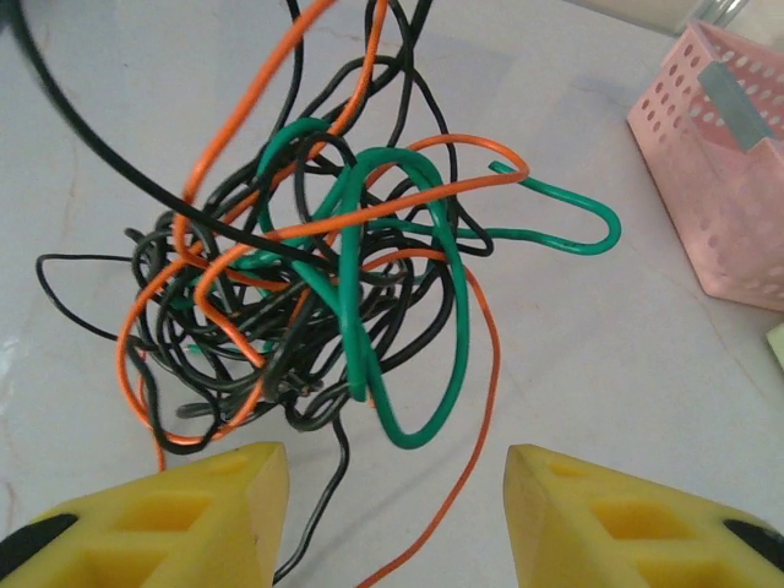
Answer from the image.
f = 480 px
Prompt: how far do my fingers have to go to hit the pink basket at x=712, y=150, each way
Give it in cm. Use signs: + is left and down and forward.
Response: [-20.9, -1.6, +25.7]

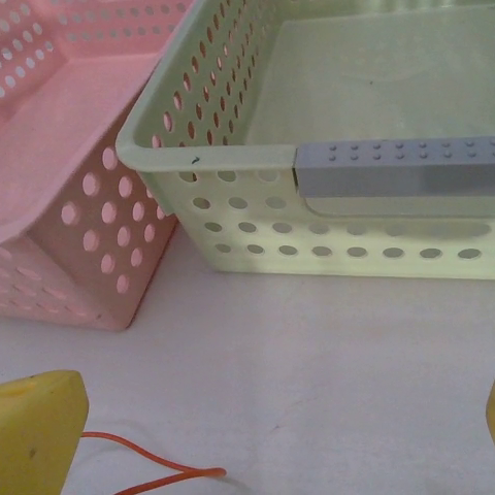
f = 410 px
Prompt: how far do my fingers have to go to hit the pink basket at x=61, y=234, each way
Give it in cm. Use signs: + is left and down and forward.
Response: [+7.7, -1.4, +5.6]

